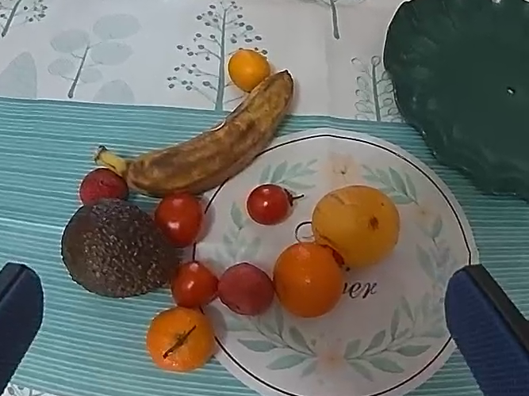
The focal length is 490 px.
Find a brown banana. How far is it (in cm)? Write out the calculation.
Position in the image: (199, 165)
Endpoints: (127, 180), (284, 113)
Apparent size = √((284 − 127)² + (180 − 113)²) = 171 px
True size ≈ 12.2 cm
Distance = focal length × true size ÷ apparent size = 490 × 12.2 ÷ 171 = 35.0 cm
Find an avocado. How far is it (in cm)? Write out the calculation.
Position in the image: (115, 251)
Endpoints: (71, 217), (162, 286)
Apparent size = √((162 − 71)² + (286 − 217)²) = 114 px
True size ≈ 6.7 cm
Distance = focal length × true size ÷ apparent size = 490 × 6.7 ÷ 114 = 28.8 cm
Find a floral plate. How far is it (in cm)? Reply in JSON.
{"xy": [384, 340], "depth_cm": 28.3}
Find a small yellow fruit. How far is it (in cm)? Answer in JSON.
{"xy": [353, 218], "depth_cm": 27.9}
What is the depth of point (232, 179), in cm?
35.2
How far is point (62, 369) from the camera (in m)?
0.273
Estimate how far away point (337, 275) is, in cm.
27.6
